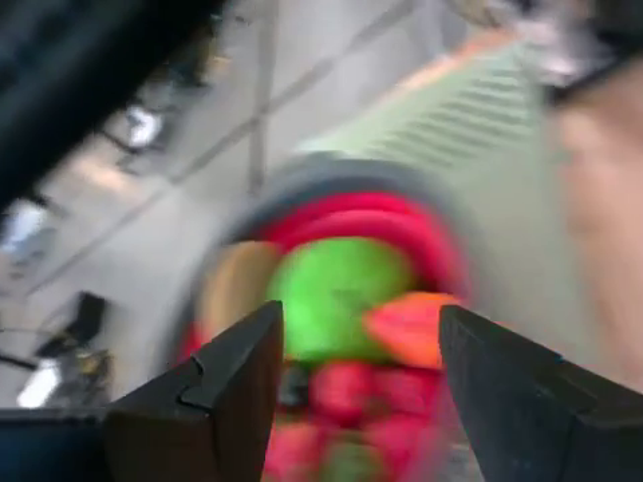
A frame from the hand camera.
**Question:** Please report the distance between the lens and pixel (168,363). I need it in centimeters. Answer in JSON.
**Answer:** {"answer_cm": 26}

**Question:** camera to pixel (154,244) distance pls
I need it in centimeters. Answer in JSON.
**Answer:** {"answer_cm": 294}

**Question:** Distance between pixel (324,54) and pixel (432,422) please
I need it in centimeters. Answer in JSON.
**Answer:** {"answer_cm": 282}

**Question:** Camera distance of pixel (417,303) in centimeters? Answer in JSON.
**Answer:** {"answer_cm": 18}

